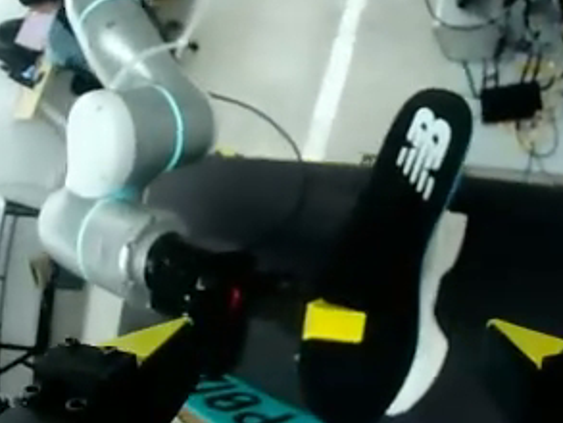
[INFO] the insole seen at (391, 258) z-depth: 1 ft.
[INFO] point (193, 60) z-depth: 8 ft.
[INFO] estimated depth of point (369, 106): 5 ft.
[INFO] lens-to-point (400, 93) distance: 5 ft.
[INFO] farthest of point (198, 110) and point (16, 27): Point (16, 27).
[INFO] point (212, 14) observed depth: 8 ft.
